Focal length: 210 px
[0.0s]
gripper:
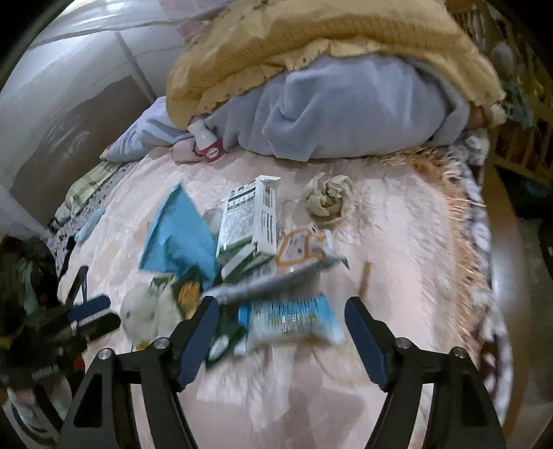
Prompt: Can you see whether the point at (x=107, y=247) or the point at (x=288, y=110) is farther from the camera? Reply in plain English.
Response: Given the point at (x=107, y=247) and the point at (x=288, y=110), the farther one from the lens is the point at (x=107, y=247).

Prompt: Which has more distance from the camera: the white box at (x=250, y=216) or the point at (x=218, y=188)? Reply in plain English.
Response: When the point at (x=218, y=188) and the white box at (x=250, y=216) are compared by camera distance, the farther is the point at (x=218, y=188).

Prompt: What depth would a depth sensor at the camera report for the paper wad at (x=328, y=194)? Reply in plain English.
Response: From the lens, the paper wad at (x=328, y=194) is about 200 millimetres away.

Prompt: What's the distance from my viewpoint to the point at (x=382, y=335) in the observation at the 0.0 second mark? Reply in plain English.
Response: Looking through the camera, the point at (x=382, y=335) in the observation at the 0.0 second mark is about 77 millimetres away.

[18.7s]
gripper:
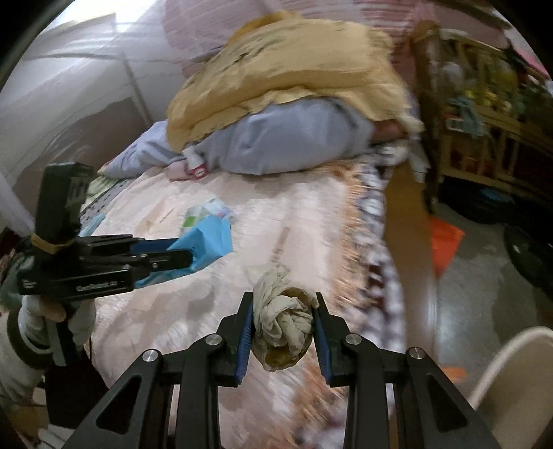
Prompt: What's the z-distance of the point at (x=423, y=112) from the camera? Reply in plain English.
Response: Measured from the camera, the point at (x=423, y=112) is 814 millimetres away.

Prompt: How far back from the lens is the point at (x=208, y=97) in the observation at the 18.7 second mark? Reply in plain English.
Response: The point at (x=208, y=97) in the observation at the 18.7 second mark sits 401 millimetres from the camera.

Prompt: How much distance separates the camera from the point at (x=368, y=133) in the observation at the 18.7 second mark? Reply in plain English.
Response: From the look of it, the point at (x=368, y=133) in the observation at the 18.7 second mark is 291 millimetres from the camera.

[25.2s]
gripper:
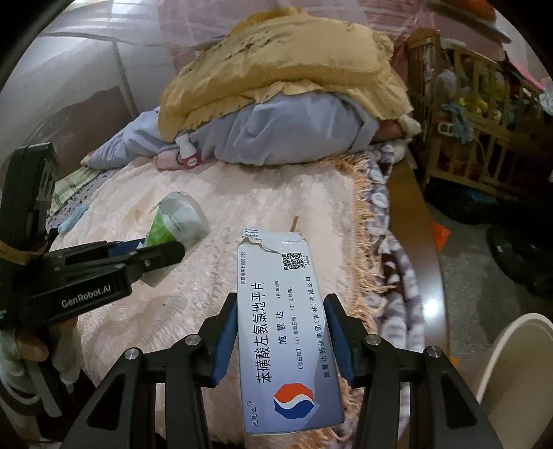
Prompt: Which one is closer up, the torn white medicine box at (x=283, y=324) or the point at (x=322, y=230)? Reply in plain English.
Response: Measured from the camera, the closer of the torn white medicine box at (x=283, y=324) and the point at (x=322, y=230) is the torn white medicine box at (x=283, y=324).

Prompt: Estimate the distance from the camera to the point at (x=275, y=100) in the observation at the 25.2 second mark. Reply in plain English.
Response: From the look of it, the point at (x=275, y=100) in the observation at the 25.2 second mark is 310 millimetres from the camera.

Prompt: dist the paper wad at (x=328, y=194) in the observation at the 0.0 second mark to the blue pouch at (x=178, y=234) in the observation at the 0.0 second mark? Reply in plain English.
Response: The vector from the paper wad at (x=328, y=194) in the observation at the 0.0 second mark to the blue pouch at (x=178, y=234) in the observation at the 0.0 second mark has a length of 147 millimetres.

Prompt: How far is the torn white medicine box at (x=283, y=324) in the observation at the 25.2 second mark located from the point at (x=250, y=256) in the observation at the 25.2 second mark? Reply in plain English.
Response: The actual distance between the torn white medicine box at (x=283, y=324) in the observation at the 25.2 second mark and the point at (x=250, y=256) in the observation at the 25.2 second mark is close to 48 millimetres.

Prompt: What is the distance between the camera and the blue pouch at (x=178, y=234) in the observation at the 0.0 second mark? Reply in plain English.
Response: Seen from the camera, the blue pouch at (x=178, y=234) in the observation at the 0.0 second mark lies at a depth of 179 millimetres.

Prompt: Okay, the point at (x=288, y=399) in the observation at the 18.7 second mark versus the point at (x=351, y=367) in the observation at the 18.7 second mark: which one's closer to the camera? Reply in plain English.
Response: Of the point at (x=351, y=367) in the observation at the 18.7 second mark and the point at (x=288, y=399) in the observation at the 18.7 second mark, the one nearer the lens is the point at (x=351, y=367) in the observation at the 18.7 second mark.

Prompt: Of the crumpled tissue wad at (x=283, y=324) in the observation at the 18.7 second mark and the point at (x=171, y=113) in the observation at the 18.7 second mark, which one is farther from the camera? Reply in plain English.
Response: Of the two, the point at (x=171, y=113) in the observation at the 18.7 second mark and the crumpled tissue wad at (x=283, y=324) in the observation at the 18.7 second mark, the farther is the point at (x=171, y=113) in the observation at the 18.7 second mark.

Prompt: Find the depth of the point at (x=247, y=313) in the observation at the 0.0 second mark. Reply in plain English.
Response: Looking through the camera, the point at (x=247, y=313) in the observation at the 0.0 second mark is about 167 millimetres away.

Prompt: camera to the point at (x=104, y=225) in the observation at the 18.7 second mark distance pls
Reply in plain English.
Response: The distance from the camera to the point at (x=104, y=225) in the observation at the 18.7 second mark is 620 millimetres.

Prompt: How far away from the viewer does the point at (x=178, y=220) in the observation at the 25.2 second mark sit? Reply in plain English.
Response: The point at (x=178, y=220) in the observation at the 25.2 second mark is at a depth of 157 millimetres.

